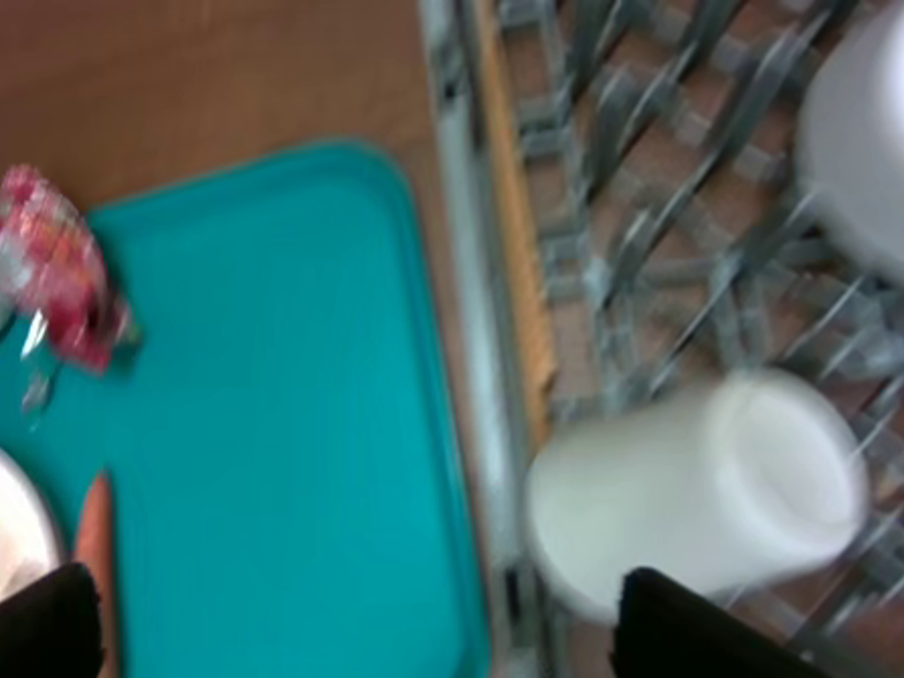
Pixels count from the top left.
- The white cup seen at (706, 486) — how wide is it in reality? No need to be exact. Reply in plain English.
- Around 58 millimetres, I'd say.
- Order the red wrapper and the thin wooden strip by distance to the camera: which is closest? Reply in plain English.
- Pretty sure it's the thin wooden strip.
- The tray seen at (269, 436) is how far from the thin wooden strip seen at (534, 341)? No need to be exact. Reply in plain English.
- Straight line: 147 millimetres.
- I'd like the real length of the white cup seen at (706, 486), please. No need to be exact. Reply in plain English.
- 101 millimetres.
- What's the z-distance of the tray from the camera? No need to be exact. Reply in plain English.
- It's about 352 millimetres away.
